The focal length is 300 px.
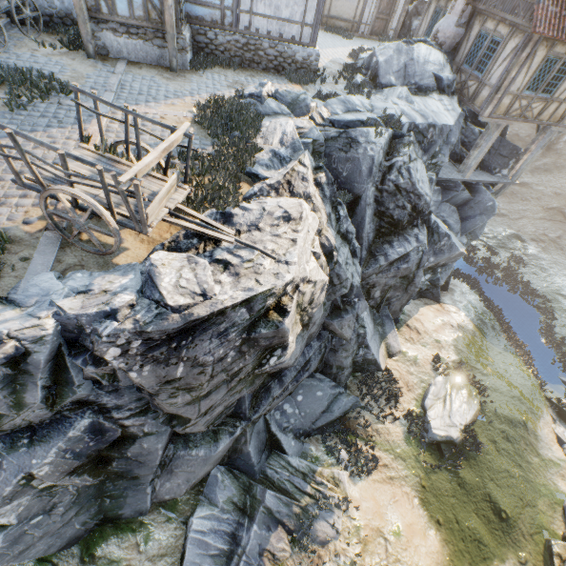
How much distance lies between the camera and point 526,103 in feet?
44.7

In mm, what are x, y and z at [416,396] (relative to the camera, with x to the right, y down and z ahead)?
(5700, 4859, 12953)

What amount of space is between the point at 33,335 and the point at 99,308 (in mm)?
814

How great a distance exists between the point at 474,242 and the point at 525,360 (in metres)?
11.0

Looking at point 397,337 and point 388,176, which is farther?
point 397,337

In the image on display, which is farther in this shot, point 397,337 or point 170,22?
point 397,337

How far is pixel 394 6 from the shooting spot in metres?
19.9

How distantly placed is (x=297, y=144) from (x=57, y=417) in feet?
26.5

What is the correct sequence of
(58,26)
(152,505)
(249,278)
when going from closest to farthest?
(249,278), (152,505), (58,26)

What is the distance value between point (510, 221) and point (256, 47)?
999 inches

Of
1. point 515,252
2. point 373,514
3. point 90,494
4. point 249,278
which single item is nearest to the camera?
point 249,278

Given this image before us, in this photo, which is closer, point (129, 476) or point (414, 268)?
point (129, 476)

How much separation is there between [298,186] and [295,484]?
8.65m

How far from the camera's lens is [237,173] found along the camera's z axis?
7313 mm

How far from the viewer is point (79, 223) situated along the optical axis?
4487mm

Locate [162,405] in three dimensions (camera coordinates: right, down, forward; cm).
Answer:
(-213, 216, 533)

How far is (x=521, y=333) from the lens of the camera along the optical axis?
19.0m

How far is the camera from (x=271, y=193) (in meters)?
6.65

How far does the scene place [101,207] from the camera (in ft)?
14.0

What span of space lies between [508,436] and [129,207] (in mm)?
16536

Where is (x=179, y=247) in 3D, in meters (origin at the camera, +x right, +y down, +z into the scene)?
(-1.74, -0.60, 5.13)

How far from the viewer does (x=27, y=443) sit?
4684mm

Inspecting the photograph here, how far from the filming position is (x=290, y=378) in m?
8.65
